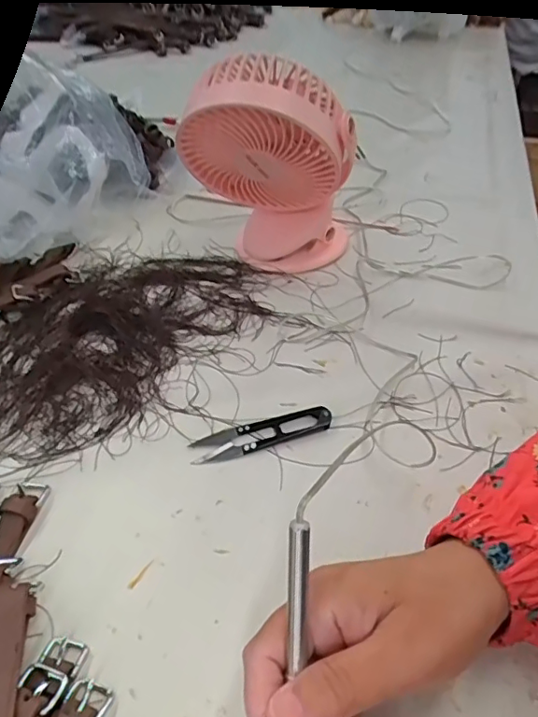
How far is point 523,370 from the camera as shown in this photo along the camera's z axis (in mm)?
432

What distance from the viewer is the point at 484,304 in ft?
1.573

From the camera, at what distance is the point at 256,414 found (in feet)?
1.292

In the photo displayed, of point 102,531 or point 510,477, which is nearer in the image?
point 510,477

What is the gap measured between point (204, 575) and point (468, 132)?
67.7cm

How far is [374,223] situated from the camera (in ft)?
1.872

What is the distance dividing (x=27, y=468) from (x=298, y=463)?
0.602 ft

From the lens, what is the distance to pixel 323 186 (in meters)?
0.447

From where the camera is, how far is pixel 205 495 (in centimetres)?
35.2

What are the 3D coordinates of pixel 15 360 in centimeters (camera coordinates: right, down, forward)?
(-20.3, 0.2, 42.8)

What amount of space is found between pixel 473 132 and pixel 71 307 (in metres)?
0.585

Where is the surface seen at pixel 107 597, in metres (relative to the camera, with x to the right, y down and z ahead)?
(-0.093, 0.138, 0.308)

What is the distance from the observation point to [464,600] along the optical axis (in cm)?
23.1

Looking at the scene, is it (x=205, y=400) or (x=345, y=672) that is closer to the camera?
(x=345, y=672)

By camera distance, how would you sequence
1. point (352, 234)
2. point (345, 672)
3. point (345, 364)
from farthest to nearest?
point (352, 234) → point (345, 364) → point (345, 672)

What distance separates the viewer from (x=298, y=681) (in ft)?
0.691

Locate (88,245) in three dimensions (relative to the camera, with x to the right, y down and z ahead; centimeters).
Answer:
(-17.8, -11.2, 52.7)

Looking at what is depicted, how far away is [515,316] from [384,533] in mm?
241

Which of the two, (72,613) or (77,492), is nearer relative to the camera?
(72,613)

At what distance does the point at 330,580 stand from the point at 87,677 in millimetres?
148

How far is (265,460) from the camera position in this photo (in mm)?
372

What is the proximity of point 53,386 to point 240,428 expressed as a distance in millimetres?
147

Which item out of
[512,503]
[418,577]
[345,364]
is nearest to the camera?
[418,577]
